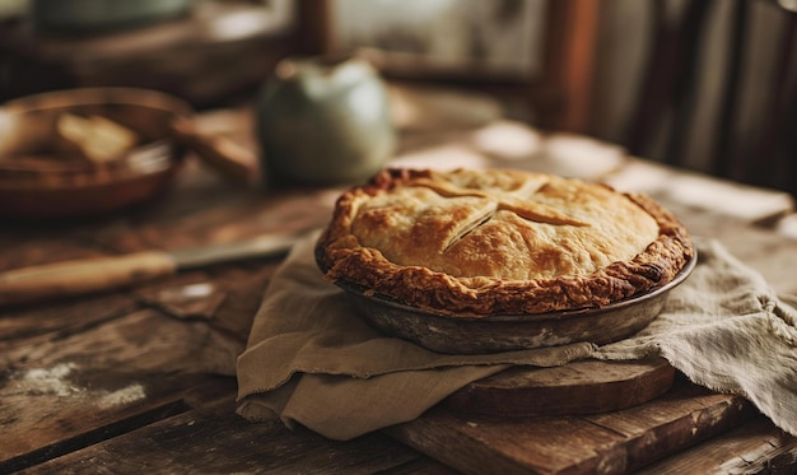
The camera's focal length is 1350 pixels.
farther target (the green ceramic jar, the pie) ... The green ceramic jar
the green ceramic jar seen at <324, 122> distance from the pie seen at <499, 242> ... 44.3 centimetres
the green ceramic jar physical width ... 12.7 centimetres
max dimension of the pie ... 23.7 centimetres
